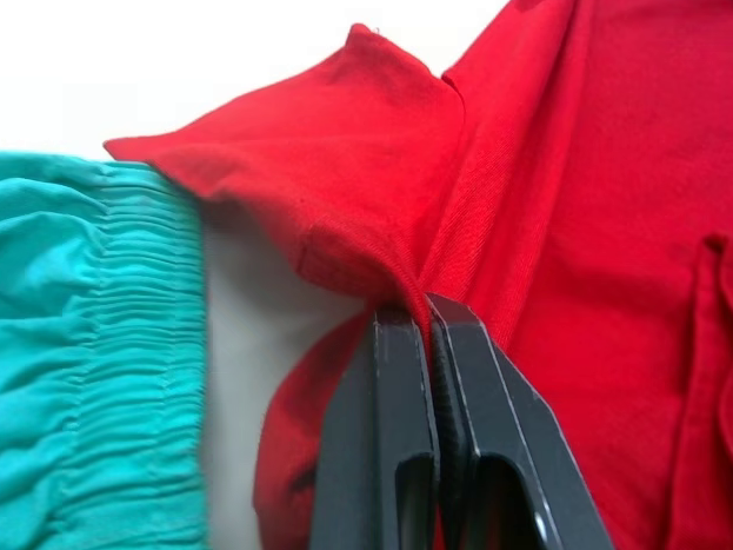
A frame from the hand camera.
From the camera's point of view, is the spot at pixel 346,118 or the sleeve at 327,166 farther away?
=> The spot at pixel 346,118 is further away.
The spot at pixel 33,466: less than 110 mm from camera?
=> Yes.
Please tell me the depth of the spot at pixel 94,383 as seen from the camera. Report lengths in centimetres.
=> It's roughly 9.4 cm from the lens.
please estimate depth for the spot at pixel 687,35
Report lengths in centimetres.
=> 20.5 cm, roughly.
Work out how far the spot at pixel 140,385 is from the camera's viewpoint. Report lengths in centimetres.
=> Roughly 9.5 cm from the viewpoint.
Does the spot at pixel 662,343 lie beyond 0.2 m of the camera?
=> No.
